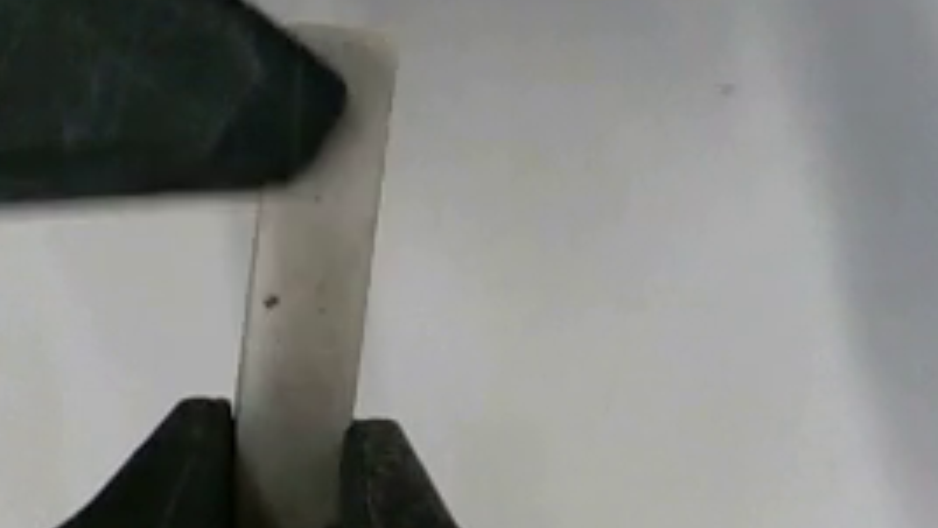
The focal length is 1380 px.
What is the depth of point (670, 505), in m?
0.294
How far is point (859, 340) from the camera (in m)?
0.269
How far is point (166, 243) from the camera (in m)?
0.402
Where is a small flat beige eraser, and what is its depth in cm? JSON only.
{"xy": [302, 316], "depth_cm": 13.7}
